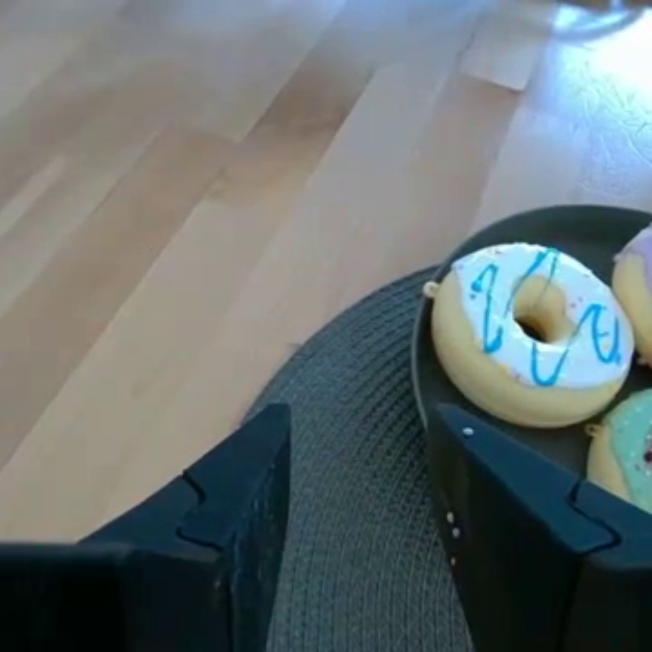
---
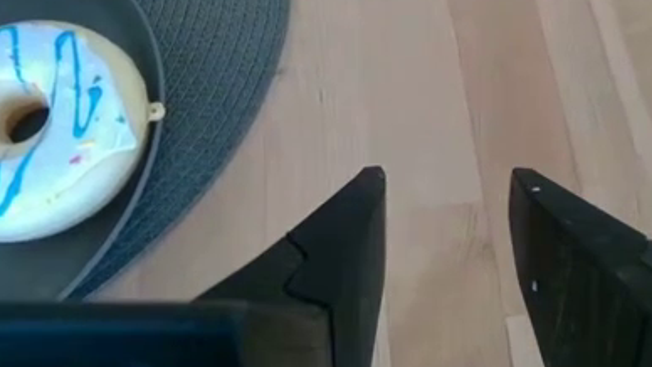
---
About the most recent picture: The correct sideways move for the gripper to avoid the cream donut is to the right.
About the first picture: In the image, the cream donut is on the right.
